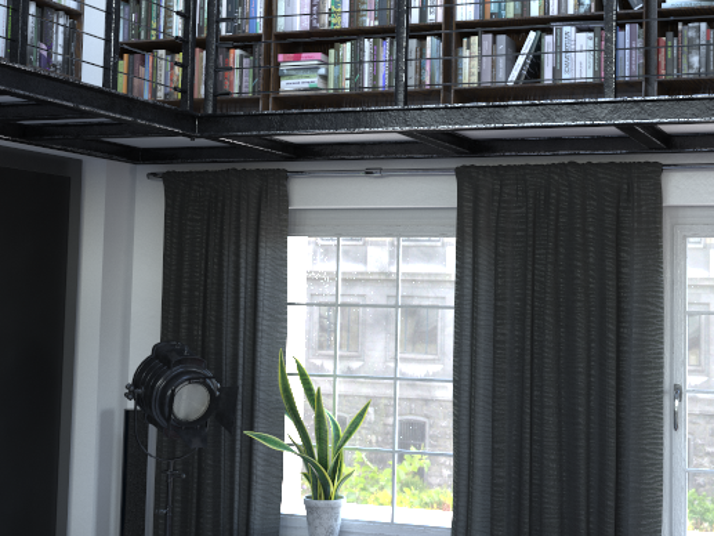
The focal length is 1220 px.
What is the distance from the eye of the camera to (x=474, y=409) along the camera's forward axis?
5416 mm

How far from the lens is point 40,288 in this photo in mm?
5874

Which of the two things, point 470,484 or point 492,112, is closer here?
point 492,112

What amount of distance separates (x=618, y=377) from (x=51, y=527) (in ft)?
9.07

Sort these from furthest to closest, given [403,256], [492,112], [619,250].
[403,256], [619,250], [492,112]

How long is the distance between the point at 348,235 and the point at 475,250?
0.78 metres

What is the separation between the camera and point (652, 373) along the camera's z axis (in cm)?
514

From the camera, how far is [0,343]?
5.63 m

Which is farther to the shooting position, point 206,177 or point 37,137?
point 206,177

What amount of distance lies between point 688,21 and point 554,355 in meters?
1.56

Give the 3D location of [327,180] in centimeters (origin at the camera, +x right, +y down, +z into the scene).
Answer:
(-14, -42, 589)

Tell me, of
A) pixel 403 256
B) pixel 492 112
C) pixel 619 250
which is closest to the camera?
pixel 492 112

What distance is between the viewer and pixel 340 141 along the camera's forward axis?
5754 millimetres

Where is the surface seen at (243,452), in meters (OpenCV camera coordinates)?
(-0.52, 0.86, 5.87)

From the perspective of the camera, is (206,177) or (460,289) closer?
(460,289)

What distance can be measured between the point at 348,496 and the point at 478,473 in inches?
32.1

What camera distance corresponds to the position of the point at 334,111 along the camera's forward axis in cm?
483

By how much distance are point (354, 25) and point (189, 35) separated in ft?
2.83

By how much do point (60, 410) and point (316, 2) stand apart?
2295 mm

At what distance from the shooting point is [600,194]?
206 inches

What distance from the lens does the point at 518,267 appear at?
5.41m

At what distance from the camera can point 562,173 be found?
531 centimetres

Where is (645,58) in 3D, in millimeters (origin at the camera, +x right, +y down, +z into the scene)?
(1206, -874, 5002)
